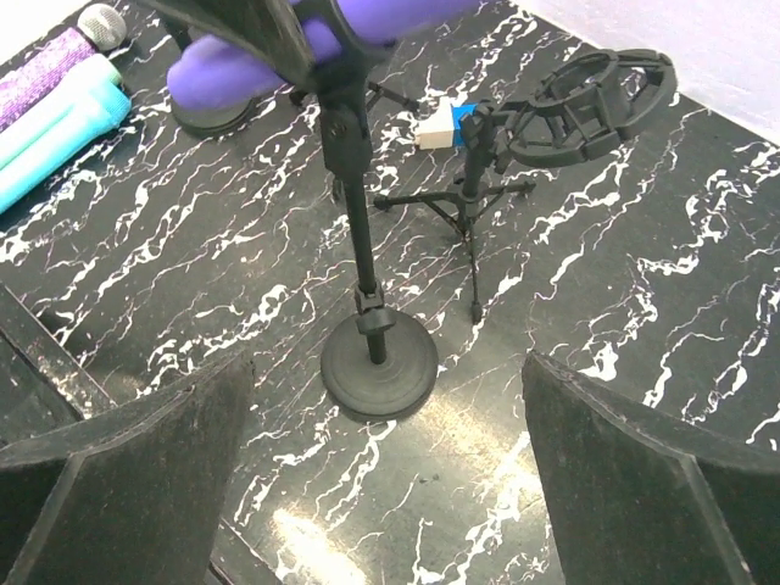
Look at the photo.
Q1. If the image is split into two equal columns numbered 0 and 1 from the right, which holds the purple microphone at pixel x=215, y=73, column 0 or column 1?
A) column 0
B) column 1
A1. B)

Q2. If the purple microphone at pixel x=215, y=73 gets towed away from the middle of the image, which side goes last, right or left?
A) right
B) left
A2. A)

